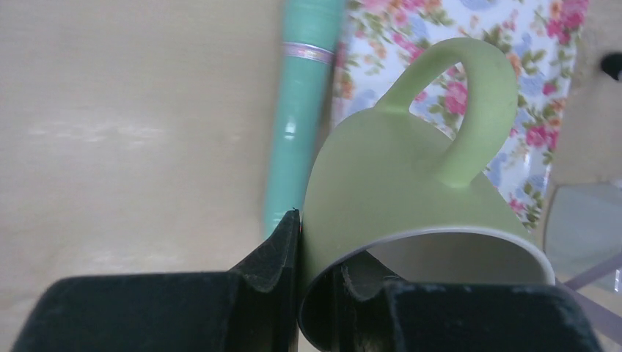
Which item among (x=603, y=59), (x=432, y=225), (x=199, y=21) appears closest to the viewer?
(x=432, y=225)

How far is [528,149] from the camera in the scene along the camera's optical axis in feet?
1.00

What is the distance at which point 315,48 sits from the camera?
0.22 m

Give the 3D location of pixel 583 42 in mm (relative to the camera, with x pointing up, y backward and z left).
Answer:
(129, -294, -249)

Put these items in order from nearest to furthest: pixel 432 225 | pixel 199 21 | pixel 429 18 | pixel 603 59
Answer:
1. pixel 432 225
2. pixel 199 21
3. pixel 429 18
4. pixel 603 59

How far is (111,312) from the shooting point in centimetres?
3.2

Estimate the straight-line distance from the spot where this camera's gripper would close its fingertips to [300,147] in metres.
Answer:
0.11

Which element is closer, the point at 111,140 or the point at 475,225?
the point at 475,225

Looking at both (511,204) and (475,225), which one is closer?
(475,225)

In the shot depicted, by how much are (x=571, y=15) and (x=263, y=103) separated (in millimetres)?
280

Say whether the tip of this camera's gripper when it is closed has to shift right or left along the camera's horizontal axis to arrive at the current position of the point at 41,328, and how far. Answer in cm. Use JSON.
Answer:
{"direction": "left", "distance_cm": 2.5}

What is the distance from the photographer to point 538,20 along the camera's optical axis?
279mm

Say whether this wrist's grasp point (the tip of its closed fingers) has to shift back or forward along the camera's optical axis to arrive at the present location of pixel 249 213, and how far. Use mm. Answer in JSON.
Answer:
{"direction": "forward", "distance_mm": 129}

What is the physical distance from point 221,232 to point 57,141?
0.14m

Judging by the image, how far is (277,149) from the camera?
243 mm

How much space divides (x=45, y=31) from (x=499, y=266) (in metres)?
0.31

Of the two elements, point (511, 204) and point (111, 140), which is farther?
point (511, 204)

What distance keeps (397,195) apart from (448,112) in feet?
0.74

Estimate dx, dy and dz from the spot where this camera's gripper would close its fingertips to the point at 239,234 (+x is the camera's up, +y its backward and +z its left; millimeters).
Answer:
(-21, -131, 66)

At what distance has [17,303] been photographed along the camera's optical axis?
0.26 metres

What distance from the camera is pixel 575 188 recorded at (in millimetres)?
318

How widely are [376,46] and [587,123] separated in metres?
0.23

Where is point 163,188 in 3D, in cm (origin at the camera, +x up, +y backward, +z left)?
(-0.7, -26.1, 12.6)

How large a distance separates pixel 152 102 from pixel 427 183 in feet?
0.76

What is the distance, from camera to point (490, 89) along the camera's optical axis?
7.8 centimetres

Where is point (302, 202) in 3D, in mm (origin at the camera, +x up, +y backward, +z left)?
(-17, -255, 11)

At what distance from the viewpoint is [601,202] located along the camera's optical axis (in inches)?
11.29
